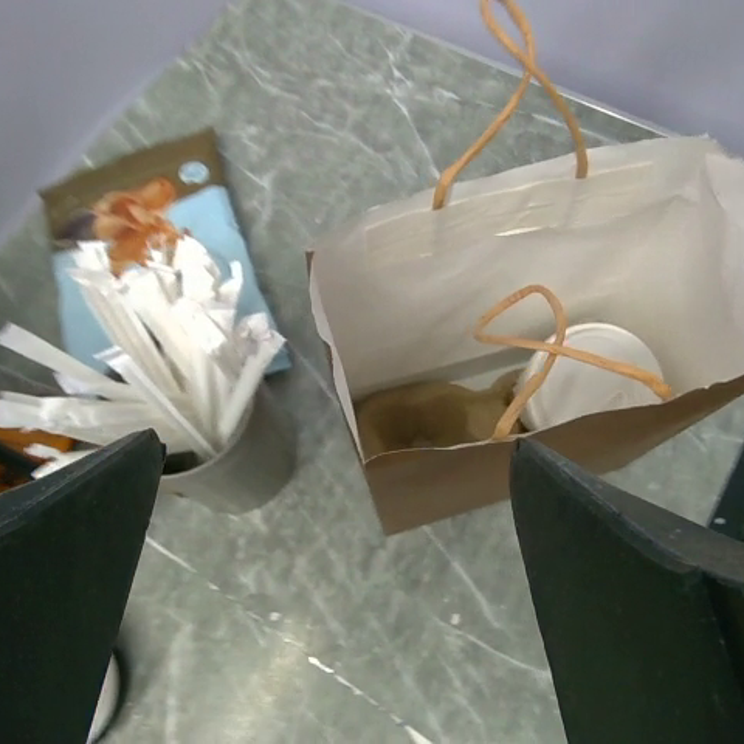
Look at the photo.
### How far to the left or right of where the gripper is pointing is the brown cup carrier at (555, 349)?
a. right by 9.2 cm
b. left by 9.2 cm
a

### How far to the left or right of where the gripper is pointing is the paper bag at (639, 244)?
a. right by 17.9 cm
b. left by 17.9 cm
a

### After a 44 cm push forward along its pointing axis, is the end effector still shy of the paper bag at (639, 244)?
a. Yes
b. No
b

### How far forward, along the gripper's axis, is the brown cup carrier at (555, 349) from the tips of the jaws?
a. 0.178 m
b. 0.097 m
b

